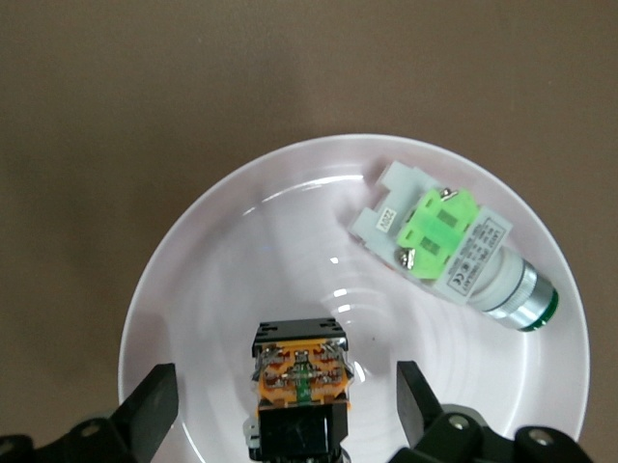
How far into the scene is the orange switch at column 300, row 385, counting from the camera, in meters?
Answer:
Roughly 0.131 m
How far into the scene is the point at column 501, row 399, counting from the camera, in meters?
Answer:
Roughly 0.164 m
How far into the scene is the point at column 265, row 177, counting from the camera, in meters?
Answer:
Roughly 0.145 m
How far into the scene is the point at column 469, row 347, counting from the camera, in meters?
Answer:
Roughly 0.164 m
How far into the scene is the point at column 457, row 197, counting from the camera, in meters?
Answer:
Roughly 0.136 m
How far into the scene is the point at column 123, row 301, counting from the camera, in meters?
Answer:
Roughly 0.152 m
